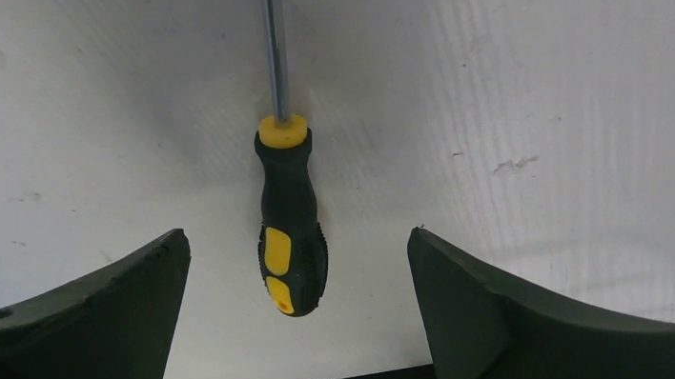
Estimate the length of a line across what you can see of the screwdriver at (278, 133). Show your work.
Physical size ≈ 2.0 cm
Opposite edges: (255, 136), (310, 131)
Size in pixels = √((310 - 255)² + (136 - 131)²) = 55 px
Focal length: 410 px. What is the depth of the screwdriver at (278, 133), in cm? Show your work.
Distance from the camera = focal length · physical size / size in pixels = 410 · 2.0 / 55 = 14.9 cm
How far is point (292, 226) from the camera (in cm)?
15.7
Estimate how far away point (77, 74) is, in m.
0.142
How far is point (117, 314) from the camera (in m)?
0.091
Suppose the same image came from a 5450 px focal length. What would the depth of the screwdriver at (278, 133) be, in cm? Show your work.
Distance from the camera = focal length · physical size / size in pixels = 5450 · 2.0 / 55 = 198.2 cm
